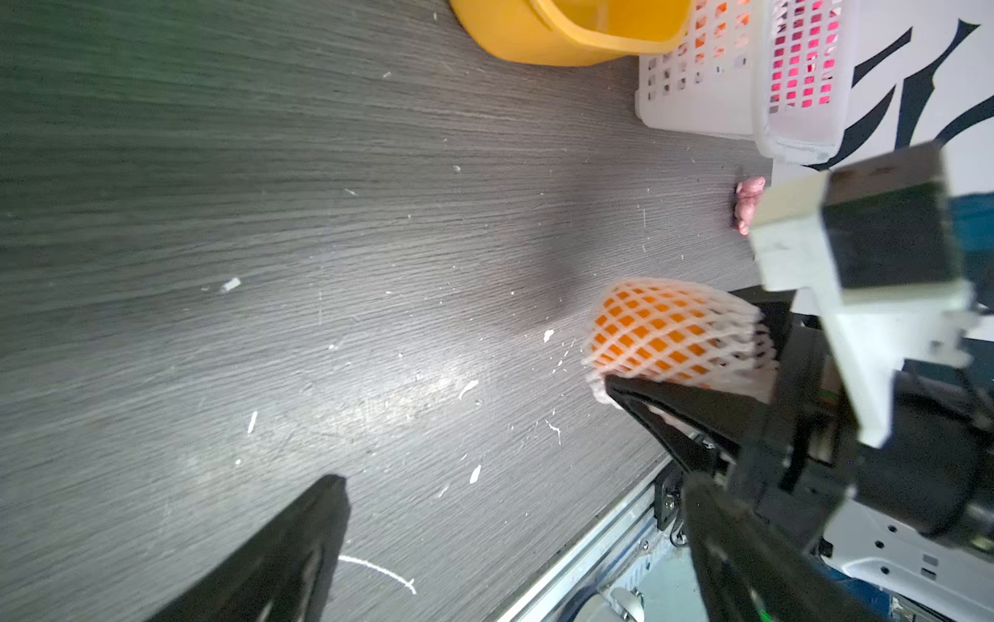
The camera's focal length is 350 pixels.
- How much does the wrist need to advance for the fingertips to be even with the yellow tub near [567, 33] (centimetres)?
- 12.3 cm ahead.
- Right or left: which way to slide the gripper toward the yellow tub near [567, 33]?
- Pretty sure it's right.
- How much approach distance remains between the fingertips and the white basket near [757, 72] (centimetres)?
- About 16.9 cm along the axis.
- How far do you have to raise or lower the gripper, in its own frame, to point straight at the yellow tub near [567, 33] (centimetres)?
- The gripper should go 11.7 cm up.
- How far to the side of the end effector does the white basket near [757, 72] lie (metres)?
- Something like 0.144 m to the right.
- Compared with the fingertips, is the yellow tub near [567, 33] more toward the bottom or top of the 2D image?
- The yellow tub near [567, 33] is closer to the top edge than the fingertips.
